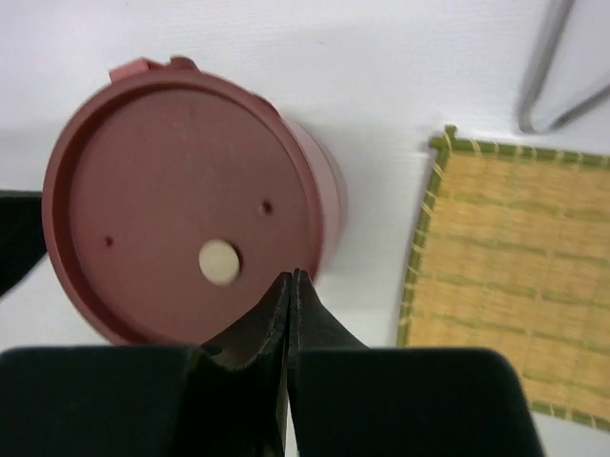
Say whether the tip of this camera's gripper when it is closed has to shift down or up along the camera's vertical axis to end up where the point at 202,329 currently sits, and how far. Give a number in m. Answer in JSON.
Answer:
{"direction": "down", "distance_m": 0.031}

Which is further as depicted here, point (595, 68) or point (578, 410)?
point (578, 410)

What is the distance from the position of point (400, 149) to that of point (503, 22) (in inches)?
4.69

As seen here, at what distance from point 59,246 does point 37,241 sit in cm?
5.6

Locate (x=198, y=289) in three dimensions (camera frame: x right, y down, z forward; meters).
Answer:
(-0.054, 0.029, 0.189)

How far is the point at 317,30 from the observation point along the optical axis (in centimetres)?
30.8

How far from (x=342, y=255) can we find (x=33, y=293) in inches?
13.26

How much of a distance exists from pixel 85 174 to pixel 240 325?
0.149m

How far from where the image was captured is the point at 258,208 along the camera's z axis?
0.573 ft

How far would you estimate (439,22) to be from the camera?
0.952 feet

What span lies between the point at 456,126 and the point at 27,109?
40.4cm

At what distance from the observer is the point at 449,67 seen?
11.57 inches

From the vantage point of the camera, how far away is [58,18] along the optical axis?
349 mm

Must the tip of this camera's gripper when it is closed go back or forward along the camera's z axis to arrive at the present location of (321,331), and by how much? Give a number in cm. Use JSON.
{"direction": "back", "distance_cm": 6.3}

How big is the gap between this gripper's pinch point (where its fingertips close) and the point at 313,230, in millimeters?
25

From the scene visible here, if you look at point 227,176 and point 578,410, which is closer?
point 227,176

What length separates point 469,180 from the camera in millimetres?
293

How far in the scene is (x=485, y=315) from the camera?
0.311 metres

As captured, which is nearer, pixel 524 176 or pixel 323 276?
pixel 524 176

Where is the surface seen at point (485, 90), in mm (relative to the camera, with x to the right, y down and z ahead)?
(139, -110, 291)

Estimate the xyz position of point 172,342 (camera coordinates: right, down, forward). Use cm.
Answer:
(-7.1, 5.9, 19.8)

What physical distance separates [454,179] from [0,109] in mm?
438

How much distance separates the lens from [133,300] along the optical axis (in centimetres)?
19.8

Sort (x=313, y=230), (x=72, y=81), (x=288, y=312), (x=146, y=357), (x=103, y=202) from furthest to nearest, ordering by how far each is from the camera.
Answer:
(x=72, y=81) > (x=103, y=202) > (x=313, y=230) > (x=288, y=312) > (x=146, y=357)

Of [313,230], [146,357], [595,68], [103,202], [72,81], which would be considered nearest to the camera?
[146,357]

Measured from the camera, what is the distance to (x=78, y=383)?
3.2 centimetres

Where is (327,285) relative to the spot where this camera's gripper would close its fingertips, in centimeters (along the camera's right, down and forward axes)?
(2.4, 2.9, 18.9)
